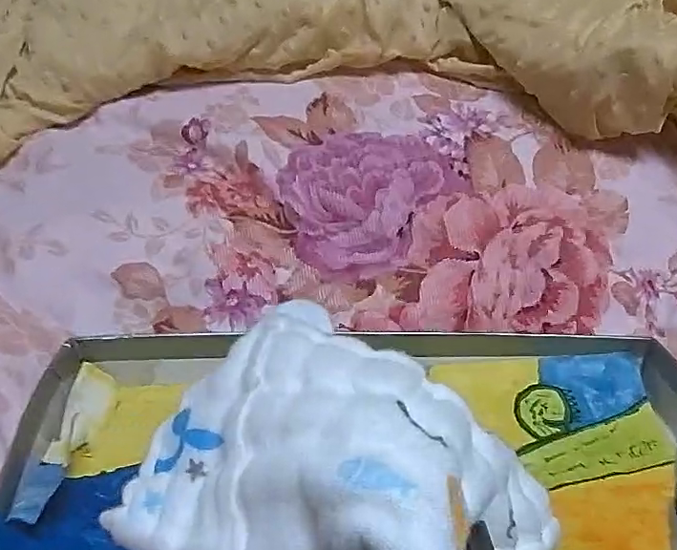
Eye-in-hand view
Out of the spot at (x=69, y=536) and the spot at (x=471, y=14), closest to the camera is the spot at (x=69, y=536).
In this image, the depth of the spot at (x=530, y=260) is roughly 0.484 m.
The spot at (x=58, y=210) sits 0.466 m from the camera.
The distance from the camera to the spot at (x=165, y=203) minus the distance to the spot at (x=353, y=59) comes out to -0.078 m.
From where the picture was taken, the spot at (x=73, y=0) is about 0.558 m away.
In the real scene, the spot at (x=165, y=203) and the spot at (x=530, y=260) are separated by 0.253 m, point to point.
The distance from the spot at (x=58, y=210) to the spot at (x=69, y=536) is 0.249 m.
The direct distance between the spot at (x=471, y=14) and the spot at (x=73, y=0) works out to 0.337 m.
